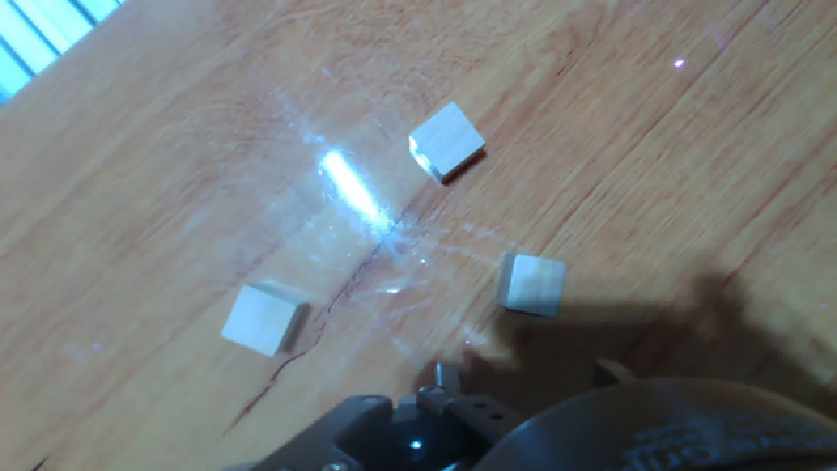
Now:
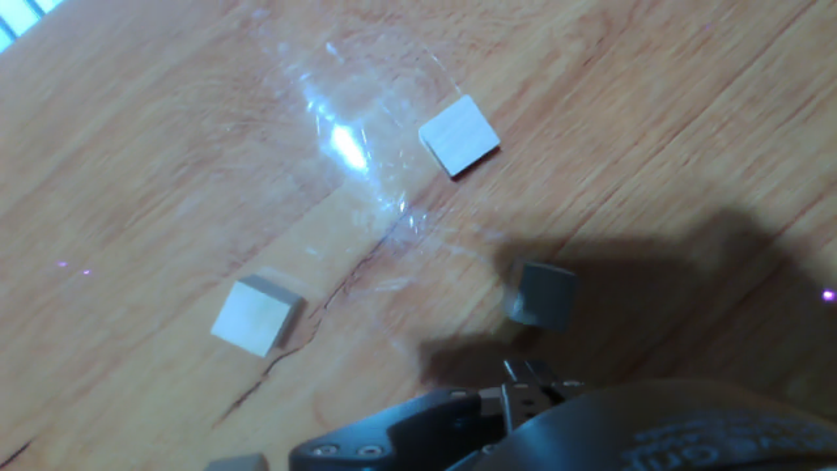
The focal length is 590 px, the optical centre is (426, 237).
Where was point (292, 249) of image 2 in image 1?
[295, 257]
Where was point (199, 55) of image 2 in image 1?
[205, 82]
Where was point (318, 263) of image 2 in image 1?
[320, 269]
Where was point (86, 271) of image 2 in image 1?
[100, 288]
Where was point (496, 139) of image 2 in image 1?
[481, 140]
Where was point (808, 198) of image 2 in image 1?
[775, 184]
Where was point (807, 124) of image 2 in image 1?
[766, 117]
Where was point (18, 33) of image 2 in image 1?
[37, 71]
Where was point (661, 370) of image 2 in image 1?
[653, 355]
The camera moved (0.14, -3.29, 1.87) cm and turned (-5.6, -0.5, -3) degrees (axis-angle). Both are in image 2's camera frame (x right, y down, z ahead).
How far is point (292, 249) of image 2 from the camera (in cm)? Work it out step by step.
Same point in image 1: (295, 257)
Lens distortion: small
Without the rotation = (295, 257) rotated by (5.6, 0.5, 3) degrees = (301, 193)
Parallax in y = 193 − 249 = -56 px
Pixels from centre = 193 − 237 = -44 px
Depth = (focal length × move down − pixels from centre × move ahead) ÷ parallax = (590 × (-3.29) − (-44) × 1.87) ÷ (-56) = (-1941.1 − (-82.28)) ÷ (-56) = -1858.82 ÷ (-56) = 33.2 cm
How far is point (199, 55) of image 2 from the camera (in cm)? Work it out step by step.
Same point in image 1: (205, 82)
Lens distortion: small
Without the rotation = (205, 82) rotated by (5.6, 0.5, 3) degrees = (214, 7)
Parallax in y = 7 − 55 = -48 px
Pixels from centre = 7 − 237 = -230 px
Depth = (focal length × move down − pixels from centre × move ahead) ÷ parallax = (590 × (-3.29) − (-230) × 1.87) ÷ (-48) = (-1941.1 − (-430.1)) ÷ (-48) = -1511 ÷ (-48) = 31.5 cm
